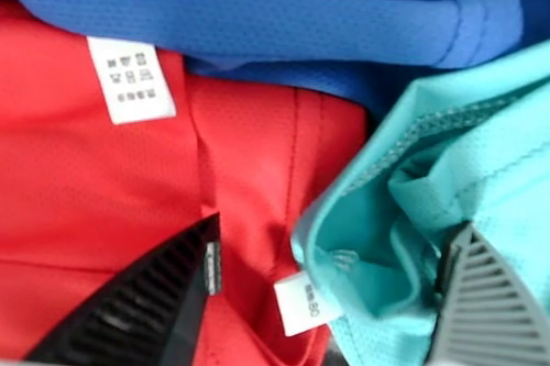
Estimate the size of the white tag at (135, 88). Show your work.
True size ≈ 1.6 cm
Edge pixels: (120, 39), (145, 120)
Apparent size = √((145 − 120)² + (120 − 39)²) = 85 px
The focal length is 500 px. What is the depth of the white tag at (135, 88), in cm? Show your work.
Depth = focal length × true size ÷ apparent size = 500 × 1.6 ÷ 85 = 9.4 cm
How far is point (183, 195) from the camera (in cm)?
11.8
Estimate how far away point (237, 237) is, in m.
0.124
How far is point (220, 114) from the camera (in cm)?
11.2
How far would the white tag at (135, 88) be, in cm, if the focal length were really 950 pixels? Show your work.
Depth = focal length × true size ÷ apparent size = 950 × 1.6 ÷ 85 = 17.9 cm
